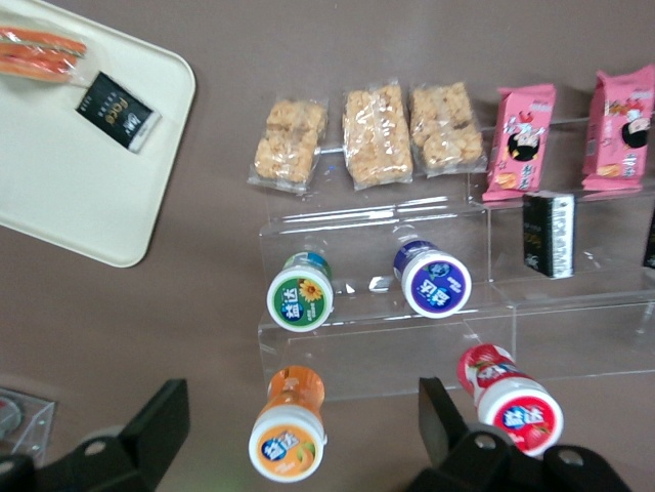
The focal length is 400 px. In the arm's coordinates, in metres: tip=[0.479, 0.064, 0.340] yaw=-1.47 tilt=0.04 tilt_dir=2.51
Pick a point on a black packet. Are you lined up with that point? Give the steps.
Black packet: pixel (121, 115)
Spot straight below the gripper: (328, 275)
Gap right in the picture ≈ -0.234 m
Gap up in the picture ≈ 0.157 m
Picture right, in the arm's axes = (cos(yaw), sin(yaw)) = (cos(-1.47), sin(-1.47)) = (0.101, -0.995)
Picture up, in the arm's axes = (-sin(yaw), cos(yaw)) = (0.995, 0.101)
Move = gap right × picture right + gap up × picture up = -0.234 × (0.101, -0.995) + 0.157 × (0.995, 0.101) = (0.133, 0.249) m
New position = tip + move = (0.479, 0.064) + (0.133, 0.249) = (0.612, 0.313) m
Distance to move = √(0.133² + 0.249²) = 0.282 m
Lined up (within 0.02 m)? 0.282 ≥ 0.02, so no
